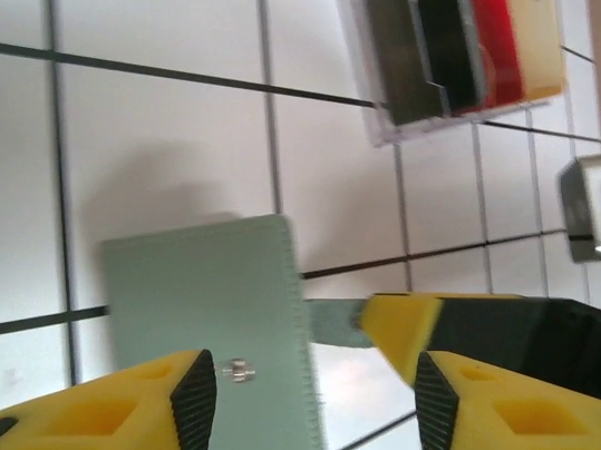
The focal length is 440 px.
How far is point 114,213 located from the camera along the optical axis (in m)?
0.180

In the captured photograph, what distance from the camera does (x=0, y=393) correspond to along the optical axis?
0.154 metres

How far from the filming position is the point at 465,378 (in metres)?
0.077

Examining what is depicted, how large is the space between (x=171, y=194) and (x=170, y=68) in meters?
0.057

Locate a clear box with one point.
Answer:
[355, 41]

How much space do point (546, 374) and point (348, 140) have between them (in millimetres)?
162

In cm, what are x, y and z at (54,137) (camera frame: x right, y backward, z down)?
(-9.4, -16.7, -3.3)

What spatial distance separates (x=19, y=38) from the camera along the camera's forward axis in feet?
0.530

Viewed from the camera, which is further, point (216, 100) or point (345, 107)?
point (345, 107)

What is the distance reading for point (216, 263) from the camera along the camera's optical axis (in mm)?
158

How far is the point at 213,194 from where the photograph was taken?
207 mm

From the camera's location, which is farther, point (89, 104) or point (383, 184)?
point (383, 184)

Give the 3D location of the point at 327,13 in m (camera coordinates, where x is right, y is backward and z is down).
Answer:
(0.016, -0.258, -0.126)

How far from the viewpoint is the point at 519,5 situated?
268 millimetres

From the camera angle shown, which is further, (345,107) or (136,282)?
(345,107)

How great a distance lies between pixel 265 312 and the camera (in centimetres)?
15.3

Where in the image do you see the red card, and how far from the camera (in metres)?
(490, 31), 0.259 metres

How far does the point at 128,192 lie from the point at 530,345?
0.538 ft

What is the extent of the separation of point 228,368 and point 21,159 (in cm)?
10.6
